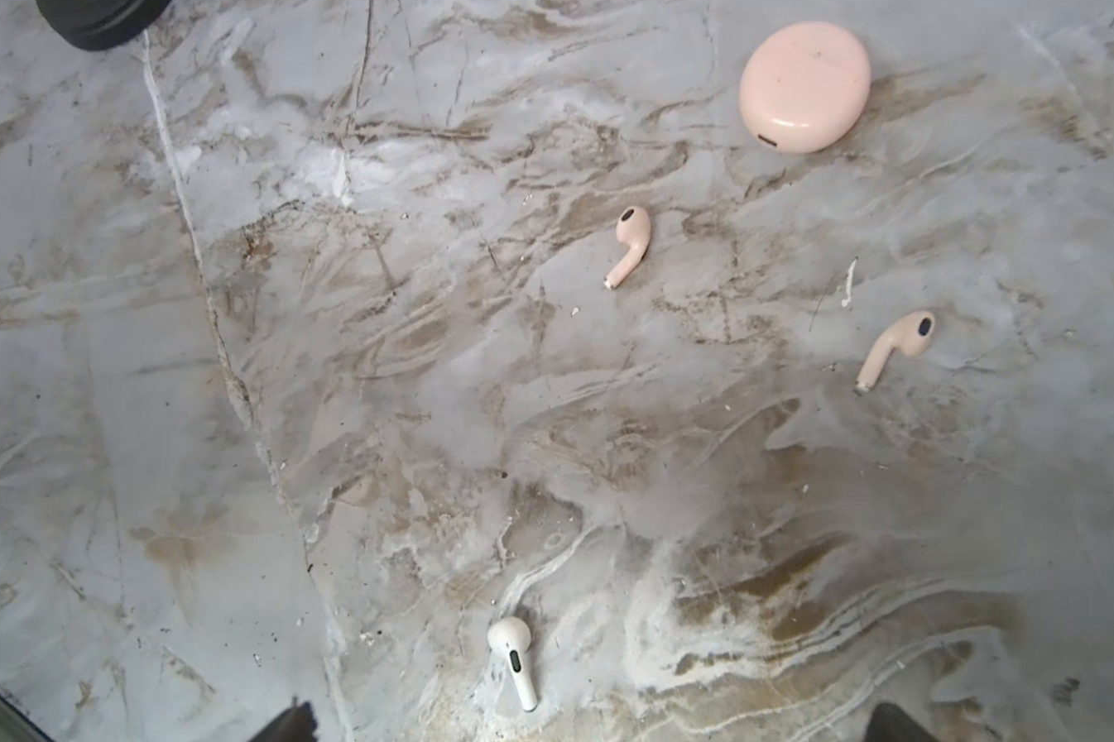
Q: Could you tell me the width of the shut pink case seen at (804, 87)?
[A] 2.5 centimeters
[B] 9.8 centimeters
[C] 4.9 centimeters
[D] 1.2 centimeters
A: C
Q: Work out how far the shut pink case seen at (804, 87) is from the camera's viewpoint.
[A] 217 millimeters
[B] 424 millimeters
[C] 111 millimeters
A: A
